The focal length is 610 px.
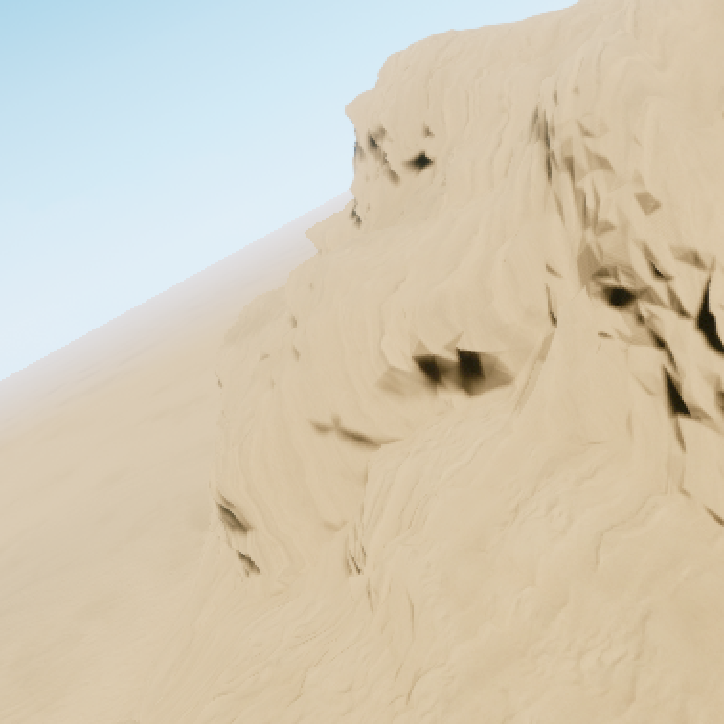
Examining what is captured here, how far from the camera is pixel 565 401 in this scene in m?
18.3

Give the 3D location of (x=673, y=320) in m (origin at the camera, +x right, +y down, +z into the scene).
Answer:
(8.58, -1.19, 16.54)

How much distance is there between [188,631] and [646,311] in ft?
104

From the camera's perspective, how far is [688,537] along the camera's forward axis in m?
15.2

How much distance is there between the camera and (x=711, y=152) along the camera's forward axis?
16.1 meters

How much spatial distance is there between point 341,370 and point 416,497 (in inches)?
200

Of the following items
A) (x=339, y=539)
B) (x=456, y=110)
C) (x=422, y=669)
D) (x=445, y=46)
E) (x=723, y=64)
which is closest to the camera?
(x=422, y=669)

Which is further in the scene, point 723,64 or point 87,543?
point 87,543

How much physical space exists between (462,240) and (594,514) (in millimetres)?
9800

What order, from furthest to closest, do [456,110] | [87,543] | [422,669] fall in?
[87,543] → [456,110] → [422,669]

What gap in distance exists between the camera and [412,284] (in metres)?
20.6

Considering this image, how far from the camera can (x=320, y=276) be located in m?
23.5

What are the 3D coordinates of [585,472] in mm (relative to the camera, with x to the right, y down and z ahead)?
(6278, 2959, 17613)

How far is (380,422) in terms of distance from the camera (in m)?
22.2

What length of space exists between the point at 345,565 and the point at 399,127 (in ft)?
65.8

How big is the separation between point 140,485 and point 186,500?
17.3 metres

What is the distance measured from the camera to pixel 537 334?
2044cm

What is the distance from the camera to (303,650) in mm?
19343

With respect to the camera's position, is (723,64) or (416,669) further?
(723,64)

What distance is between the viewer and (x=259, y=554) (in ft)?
86.7

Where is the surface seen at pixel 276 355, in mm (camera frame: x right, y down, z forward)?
(-3513, -446, 26022)

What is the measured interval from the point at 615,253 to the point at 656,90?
5035 mm

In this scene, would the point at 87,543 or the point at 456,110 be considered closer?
the point at 456,110
